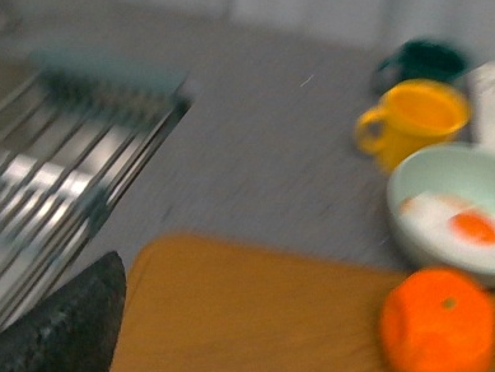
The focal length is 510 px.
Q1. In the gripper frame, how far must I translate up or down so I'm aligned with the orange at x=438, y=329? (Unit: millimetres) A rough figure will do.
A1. 163 mm down relative to the gripper axis.

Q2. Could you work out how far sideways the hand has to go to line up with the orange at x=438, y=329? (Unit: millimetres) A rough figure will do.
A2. Approximately 80 mm right.

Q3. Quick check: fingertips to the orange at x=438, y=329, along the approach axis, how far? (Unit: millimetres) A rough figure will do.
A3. The orange at x=438, y=329: 137 mm.

